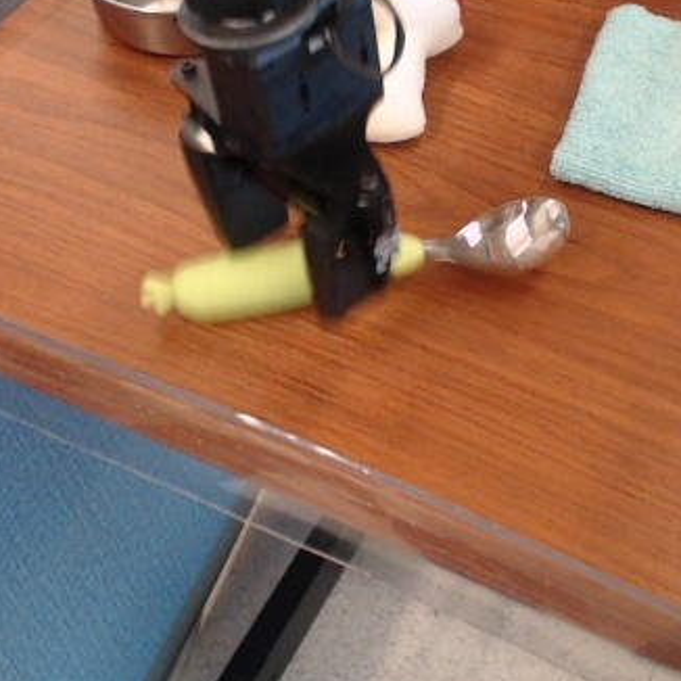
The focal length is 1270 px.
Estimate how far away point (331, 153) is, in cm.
38.2
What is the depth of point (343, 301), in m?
0.403
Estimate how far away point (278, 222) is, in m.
0.459
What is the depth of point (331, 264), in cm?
38.8
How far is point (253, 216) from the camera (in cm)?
44.9
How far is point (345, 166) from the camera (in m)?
0.376
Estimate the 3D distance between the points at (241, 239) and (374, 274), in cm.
6.0
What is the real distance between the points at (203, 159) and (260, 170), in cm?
2.1
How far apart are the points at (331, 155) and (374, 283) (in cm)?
5.7
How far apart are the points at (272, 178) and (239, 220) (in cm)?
3.9
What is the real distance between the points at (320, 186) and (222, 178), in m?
0.049
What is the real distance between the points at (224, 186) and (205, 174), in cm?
0.9
